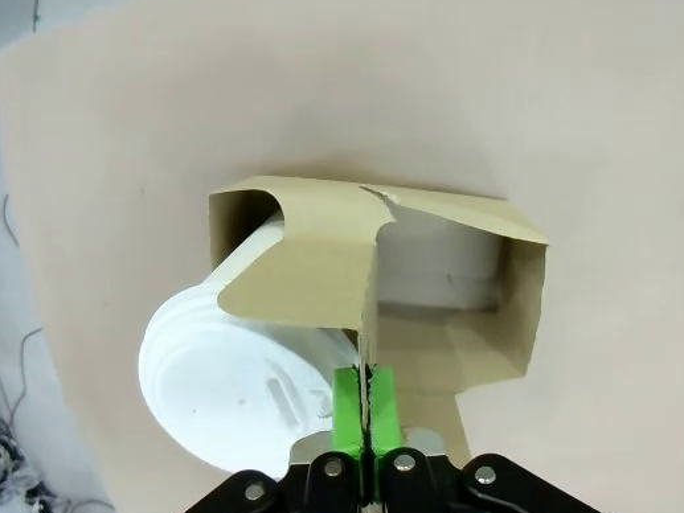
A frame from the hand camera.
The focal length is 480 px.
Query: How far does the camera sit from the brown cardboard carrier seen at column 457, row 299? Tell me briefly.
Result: Around 34 cm.
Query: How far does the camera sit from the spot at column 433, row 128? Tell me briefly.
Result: Around 31 cm.
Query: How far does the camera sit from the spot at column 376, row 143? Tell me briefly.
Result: Around 31 cm.
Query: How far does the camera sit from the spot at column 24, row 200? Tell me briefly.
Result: Around 33 cm.
